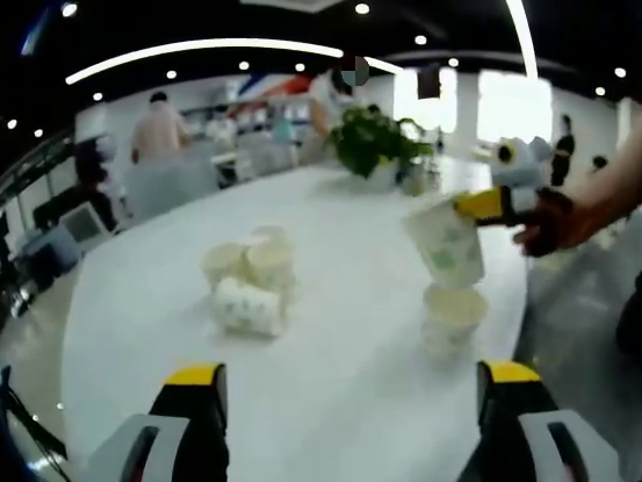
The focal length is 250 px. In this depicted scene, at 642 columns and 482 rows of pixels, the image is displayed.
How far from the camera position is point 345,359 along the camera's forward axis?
270 mm

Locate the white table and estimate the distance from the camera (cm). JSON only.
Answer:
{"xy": [332, 404], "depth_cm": 21.7}

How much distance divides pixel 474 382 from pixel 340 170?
121.6 centimetres

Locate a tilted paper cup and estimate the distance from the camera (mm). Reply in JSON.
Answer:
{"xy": [444, 244], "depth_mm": 192}

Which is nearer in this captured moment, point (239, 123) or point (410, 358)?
point (410, 358)

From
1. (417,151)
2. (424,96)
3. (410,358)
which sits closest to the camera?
(410,358)

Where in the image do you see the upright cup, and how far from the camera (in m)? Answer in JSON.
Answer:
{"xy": [452, 318], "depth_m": 0.203}

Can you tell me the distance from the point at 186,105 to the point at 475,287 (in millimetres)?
5366

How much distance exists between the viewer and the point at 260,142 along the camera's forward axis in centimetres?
265.0

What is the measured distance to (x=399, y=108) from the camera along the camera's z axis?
5203 mm

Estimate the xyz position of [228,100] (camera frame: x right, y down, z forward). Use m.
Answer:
(-1.995, -2.946, 4.321)

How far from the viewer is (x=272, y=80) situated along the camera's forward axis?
4.700 metres

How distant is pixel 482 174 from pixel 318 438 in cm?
150.4

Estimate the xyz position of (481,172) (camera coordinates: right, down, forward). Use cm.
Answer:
(97.6, -44.8, 126.1)

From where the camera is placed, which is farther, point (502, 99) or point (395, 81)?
point (395, 81)

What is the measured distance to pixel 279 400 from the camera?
0.742 feet

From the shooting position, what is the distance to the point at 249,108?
15.003ft

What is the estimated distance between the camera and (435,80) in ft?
5.377

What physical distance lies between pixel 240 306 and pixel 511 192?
332mm

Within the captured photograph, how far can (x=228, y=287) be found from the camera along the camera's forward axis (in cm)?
31.0
